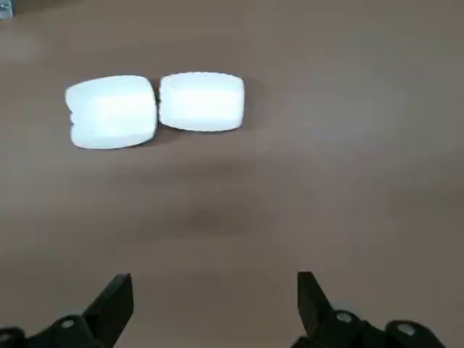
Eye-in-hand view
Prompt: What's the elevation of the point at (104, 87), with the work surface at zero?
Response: Roughly 3.9 centimeters.

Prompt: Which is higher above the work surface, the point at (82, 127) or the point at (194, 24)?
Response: The point at (82, 127).

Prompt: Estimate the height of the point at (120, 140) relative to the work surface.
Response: Roughly 3.4 centimeters.

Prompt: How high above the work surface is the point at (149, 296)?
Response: Roughly 0.0 centimeters.

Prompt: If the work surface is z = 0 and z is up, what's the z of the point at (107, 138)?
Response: Roughly 3.6 centimeters.

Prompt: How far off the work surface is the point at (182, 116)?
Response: Roughly 4.3 centimeters.

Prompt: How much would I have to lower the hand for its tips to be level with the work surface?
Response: Roughly 32.5 centimeters.

